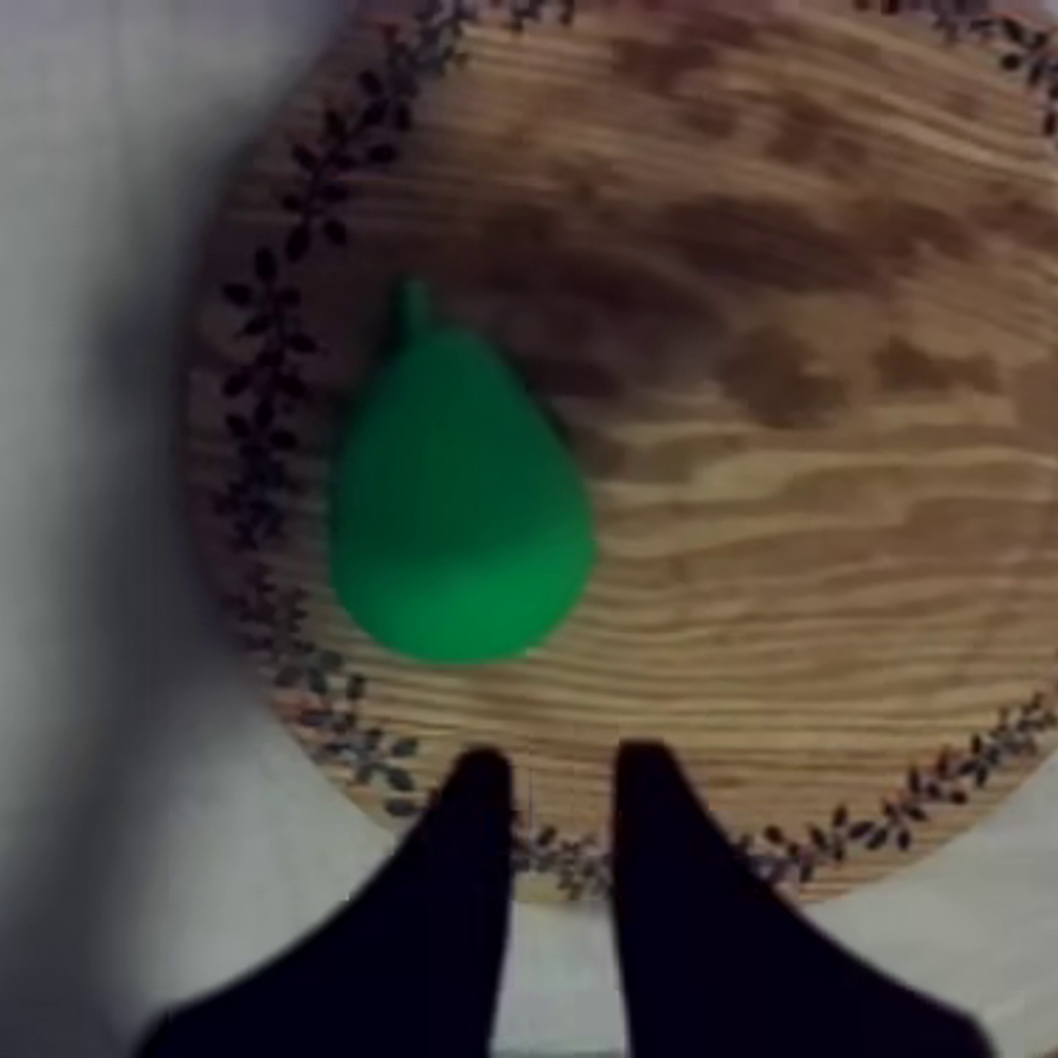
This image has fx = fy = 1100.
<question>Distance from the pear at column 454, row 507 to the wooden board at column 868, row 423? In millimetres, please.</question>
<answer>They're about 130 millimetres apart.</answer>
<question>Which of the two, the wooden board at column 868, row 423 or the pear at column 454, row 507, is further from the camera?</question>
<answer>It's the wooden board.</answer>
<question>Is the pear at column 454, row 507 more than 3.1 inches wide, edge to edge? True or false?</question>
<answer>false</answer>
